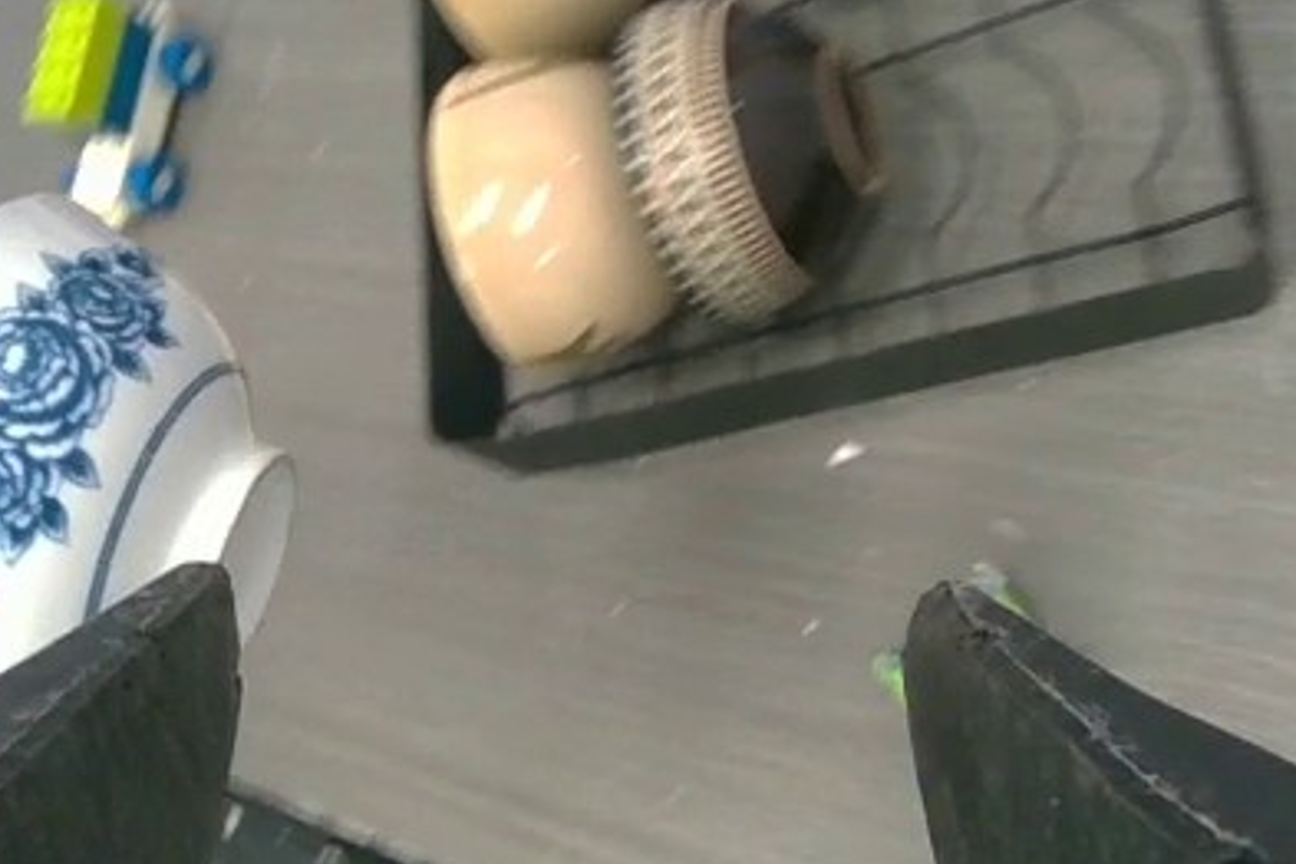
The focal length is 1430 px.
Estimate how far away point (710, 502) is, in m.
0.534
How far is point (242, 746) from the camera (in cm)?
61.9
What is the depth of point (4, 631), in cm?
22.9
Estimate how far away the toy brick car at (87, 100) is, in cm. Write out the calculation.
Physical size ≈ 6.8 cm
Opposite edges: (31, 86), (172, 121)
Size in pixels = √((172 − 31)² + (121 − 86)²) = 145 px
Distance from the camera = focal length × physical size ÷ size in pixels = 1430 × 6.8 ÷ 145 = 67.1 cm
